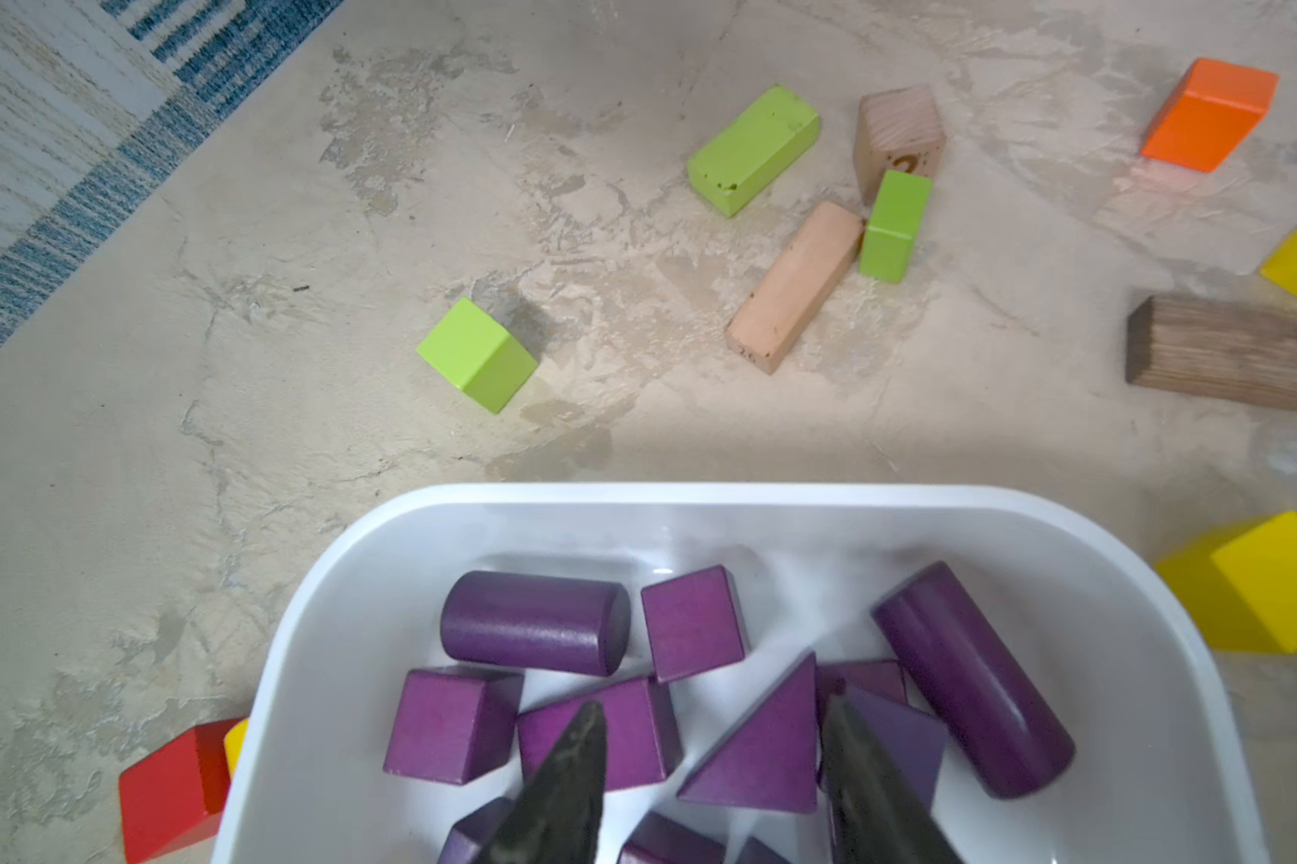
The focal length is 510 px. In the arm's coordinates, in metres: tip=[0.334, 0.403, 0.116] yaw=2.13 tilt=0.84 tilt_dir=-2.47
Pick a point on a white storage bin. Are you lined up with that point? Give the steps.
White storage bin: at (1141, 828)
Where the gripper would land, going straight down: (747, 707)
Error right in the image ≈ 0.101 m
Error up in the image ≈ -0.025 m
Image right, in the arm's axes = (cos(yaw), sin(yaw)) = (cos(2.13), sin(2.13)) = (-0.531, 0.848)
Image up, in the arm's axes = (-sin(yaw), cos(yaw)) = (-0.848, -0.531)
Move = error right * image right + error up * image up = 0.101 * (-0.531, 0.848) + (-0.025) * (-0.848, -0.531) = (-0.032, 0.099) m
Target = tip + move = (0.334, 0.403) + (-0.032, 0.099) = (0.302, 0.502) m
Distance to move = sqrt((-0.032)^2 + 0.099^2) = 0.104 m
Lined up (within 0.02 m)? 0.104 >= 0.02, so no
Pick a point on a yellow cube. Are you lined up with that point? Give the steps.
Yellow cube: at (1266, 593)
Where the gripper would land, going straight down: (747, 707)
Error right in the image ≈ 0.156 m
Error up in the image ≈ 0.031 m
Image right, in the arm's axes = (cos(yaw), sin(yaw)) = (cos(2.13), sin(2.13)) = (-0.531, 0.848)
Image up, in the arm's axes = (-sin(yaw), cos(yaw)) = (-0.848, -0.531)
Move = error right * image right + error up * image up = 0.156 * (-0.531, 0.848) + 0.031 * (-0.848, -0.531) = (-0.109, 0.116) m
Target = tip + move = (0.334, 0.403) + (-0.109, 0.116) = (0.225, 0.519) m
Distance to move = sqrt((-0.109)^2 + 0.116^2) = 0.159 m
Lined up (within 0.02 m)? 0.159 >= 0.02, so no
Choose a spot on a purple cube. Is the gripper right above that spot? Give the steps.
Purple cube: at (450, 744)
Where the gripper would land, going straight down: (747, 707)
Error right in the image ≈ -0.098 m
Error up in the image ≈ -0.012 m
Image right, in the arm's axes = (cos(yaw), sin(yaw)) = (cos(2.13), sin(2.13)) = (-0.531, 0.848)
Image up, in the arm's axes = (-sin(yaw), cos(yaw)) = (-0.848, -0.531)
Move = error right * image right + error up * image up = -0.098 * (-0.531, 0.848) + (-0.012) * (-0.848, -0.531) = (0.062, -0.077) m
Target = tip + move = (0.334, 0.403) + (0.062, -0.077) = (0.396, 0.326) m
Distance to move = sqrt(0.062^2 + (-0.077)^2) = 0.099 m
Lined up (within 0.02 m)? 0.099 >= 0.02, so no
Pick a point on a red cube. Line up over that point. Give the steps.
Red cube: at (178, 782)
Where the gripper would land, going straight down: (747, 707)
Error right in the image ≈ -0.198 m
Error up in the image ≈ -0.026 m
Image right, in the arm's axes = (cos(yaw), sin(yaw)) = (cos(2.13), sin(2.13)) = (-0.531, 0.848)
Image up, in the arm's axes = (-sin(yaw), cos(yaw)) = (-0.848, -0.531)
Move = error right * image right + error up * image up = -0.198 * (-0.531, 0.848) + (-0.026) * (-0.848, -0.531) = (0.127, -0.154) m
Target = tip + move = (0.334, 0.403) + (0.127, -0.154) = (0.461, 0.249) m
Distance to move = sqrt(0.127^2 + (-0.154)^2) = 0.200 m
Lined up before the move (within 0.02 m)? 0.200 >= 0.02, so no
